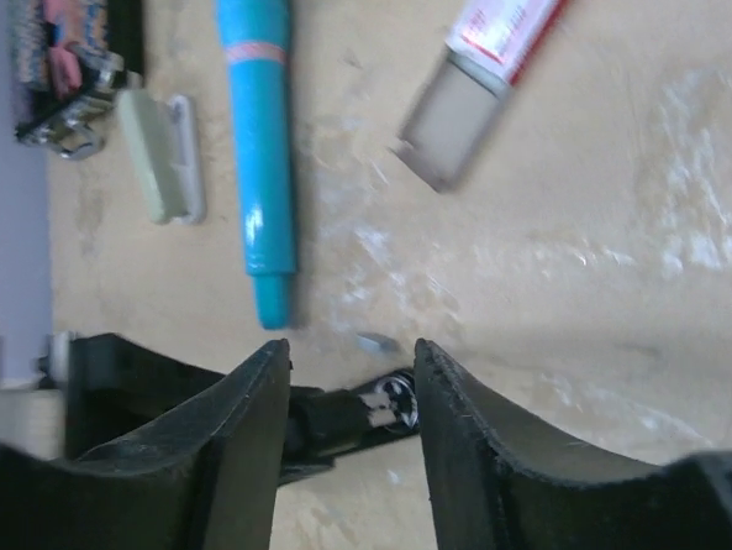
The point at (279, 546) sits 36.9 cm from the camera.
The Euclidean distance from the point at (279, 546) to the point at (106, 407) measures 22.7 cm.
Of the point at (468, 219) and the point at (117, 172), the one with the larger depth is the point at (117, 172).
The estimated depth of the point at (412, 53) from the camera is 28.4 cm.
In camera coordinates, the point at (362, 363) has a depth of 31.1 cm.
The range from the camera to the point at (183, 225) is 45.1 cm.
In this image, the depth of the point at (106, 407) is roughly 19.4 cm.
